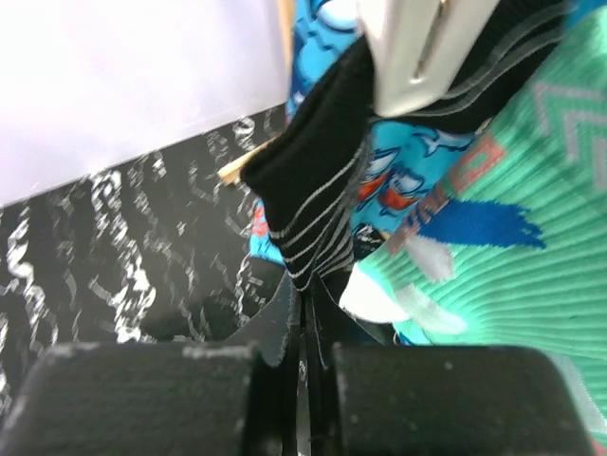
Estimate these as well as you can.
the point at <313, 110> depth (metres) = 0.073
pixel of the white clip = <423, 57>
